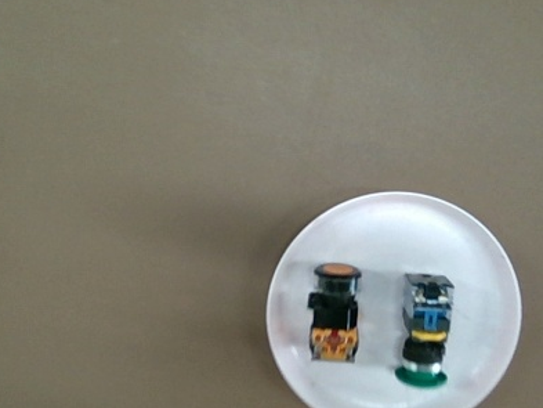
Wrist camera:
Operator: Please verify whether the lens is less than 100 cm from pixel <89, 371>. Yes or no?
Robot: Yes.
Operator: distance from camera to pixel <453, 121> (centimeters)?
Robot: I'd say 38.3 cm.
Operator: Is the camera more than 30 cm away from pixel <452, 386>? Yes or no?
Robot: Yes.
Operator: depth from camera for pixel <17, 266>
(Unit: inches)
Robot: 16.6 in.
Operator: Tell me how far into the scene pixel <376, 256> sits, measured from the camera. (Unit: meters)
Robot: Maybe 0.391 m.
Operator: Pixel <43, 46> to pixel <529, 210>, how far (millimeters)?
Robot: About 375 mm, straight-line.
